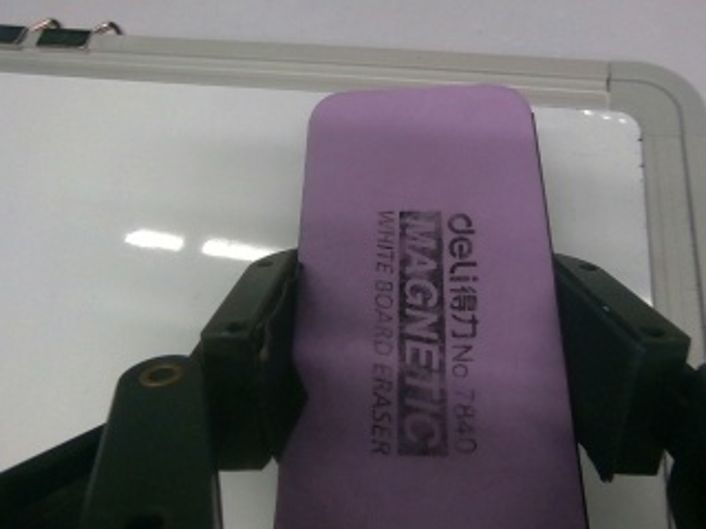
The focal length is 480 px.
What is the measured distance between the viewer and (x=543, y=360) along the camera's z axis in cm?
7.7

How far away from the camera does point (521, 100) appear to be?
9.3 centimetres

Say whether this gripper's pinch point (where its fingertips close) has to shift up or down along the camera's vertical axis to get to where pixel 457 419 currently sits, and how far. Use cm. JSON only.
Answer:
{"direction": "down", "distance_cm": 1.8}

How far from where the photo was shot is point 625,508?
0.286 feet

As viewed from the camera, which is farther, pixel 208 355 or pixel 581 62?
pixel 581 62

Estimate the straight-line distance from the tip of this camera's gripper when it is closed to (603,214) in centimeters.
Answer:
5.7

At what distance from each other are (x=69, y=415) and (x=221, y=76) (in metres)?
0.107

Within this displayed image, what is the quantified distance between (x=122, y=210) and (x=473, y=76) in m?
0.111

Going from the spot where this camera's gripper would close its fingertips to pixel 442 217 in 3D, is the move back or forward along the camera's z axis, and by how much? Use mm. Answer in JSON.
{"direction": "back", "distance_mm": 25}

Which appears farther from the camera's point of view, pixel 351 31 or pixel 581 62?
pixel 351 31

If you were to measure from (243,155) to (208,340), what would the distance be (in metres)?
0.087

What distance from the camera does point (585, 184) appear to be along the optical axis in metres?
0.127

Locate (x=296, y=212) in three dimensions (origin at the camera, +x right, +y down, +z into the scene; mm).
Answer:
(-15, -14, 133)

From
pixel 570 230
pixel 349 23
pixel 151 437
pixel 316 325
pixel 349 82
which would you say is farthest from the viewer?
pixel 349 23

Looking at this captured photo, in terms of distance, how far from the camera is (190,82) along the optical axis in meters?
0.155

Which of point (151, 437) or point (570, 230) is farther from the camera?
point (570, 230)

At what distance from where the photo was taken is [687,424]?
0.062 m

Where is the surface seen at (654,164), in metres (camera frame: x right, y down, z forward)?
(0.081, -0.027, 0.125)

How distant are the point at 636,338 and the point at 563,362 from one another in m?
0.016

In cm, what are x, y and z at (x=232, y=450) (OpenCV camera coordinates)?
(-1.8, 2.8, 7.3)

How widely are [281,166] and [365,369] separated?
78mm

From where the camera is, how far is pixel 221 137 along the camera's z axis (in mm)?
146

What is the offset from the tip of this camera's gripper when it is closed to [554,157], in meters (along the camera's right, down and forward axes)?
(0.043, -0.036, 0.019)

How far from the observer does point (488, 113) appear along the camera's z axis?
0.093 metres

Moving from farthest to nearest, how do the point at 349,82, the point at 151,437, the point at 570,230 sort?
1. the point at 349,82
2. the point at 570,230
3. the point at 151,437

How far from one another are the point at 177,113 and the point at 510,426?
0.433ft

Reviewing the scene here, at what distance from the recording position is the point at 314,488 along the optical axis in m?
0.076
